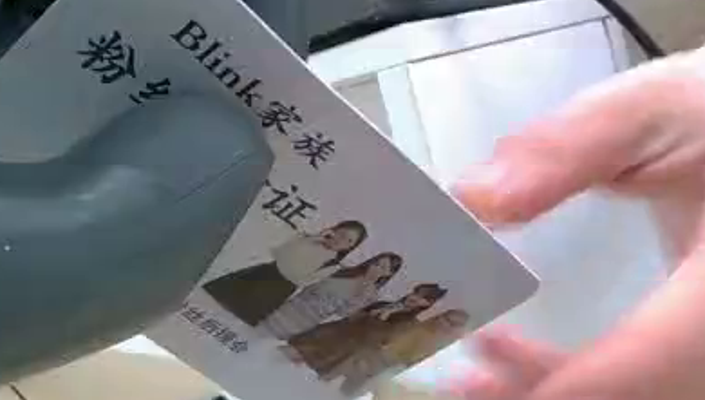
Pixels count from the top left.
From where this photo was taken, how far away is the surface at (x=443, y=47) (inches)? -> 13.7
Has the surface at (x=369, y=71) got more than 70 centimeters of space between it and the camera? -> no
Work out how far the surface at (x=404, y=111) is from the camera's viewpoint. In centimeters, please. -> 34.1
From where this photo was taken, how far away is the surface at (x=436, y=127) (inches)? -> 13.6
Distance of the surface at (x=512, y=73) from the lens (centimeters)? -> 37.3
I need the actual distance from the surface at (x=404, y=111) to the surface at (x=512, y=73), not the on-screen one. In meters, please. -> 0.063
